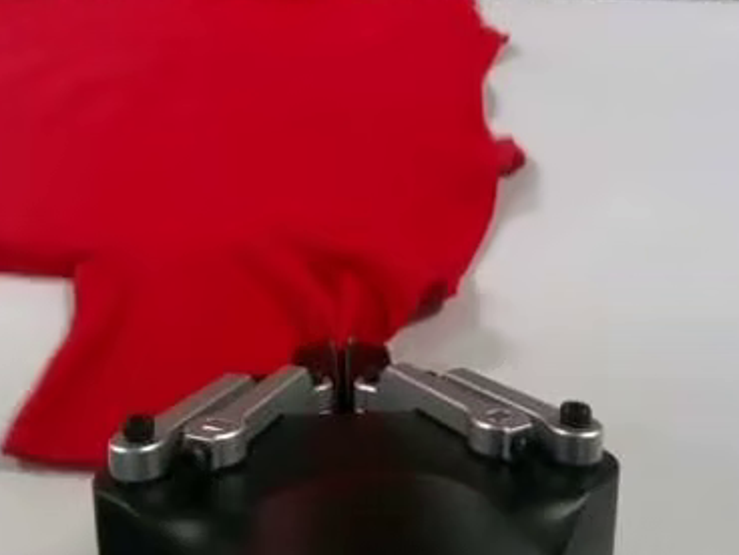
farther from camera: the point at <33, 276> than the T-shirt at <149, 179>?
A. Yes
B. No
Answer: B
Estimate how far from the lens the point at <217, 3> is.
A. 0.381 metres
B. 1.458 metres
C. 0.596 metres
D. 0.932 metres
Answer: C
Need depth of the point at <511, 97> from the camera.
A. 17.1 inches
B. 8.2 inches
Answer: A
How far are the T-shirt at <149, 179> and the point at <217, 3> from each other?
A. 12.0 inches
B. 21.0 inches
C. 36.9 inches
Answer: A
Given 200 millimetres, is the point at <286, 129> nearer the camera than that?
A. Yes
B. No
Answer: B
